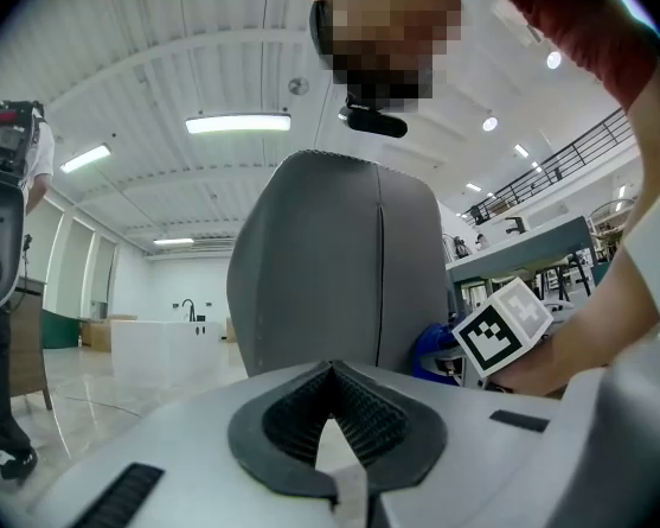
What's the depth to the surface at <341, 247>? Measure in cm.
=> 24.0 centimetres from the camera.
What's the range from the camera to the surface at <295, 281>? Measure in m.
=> Its depth is about 0.221 metres.
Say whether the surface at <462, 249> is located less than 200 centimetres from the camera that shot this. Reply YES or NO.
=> NO
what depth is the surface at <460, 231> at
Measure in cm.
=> Roughly 408.5 centimetres from the viewpoint.
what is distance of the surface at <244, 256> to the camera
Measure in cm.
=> The depth is 23.6 centimetres.
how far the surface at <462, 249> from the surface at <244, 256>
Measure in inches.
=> I'd say 129.8 inches.
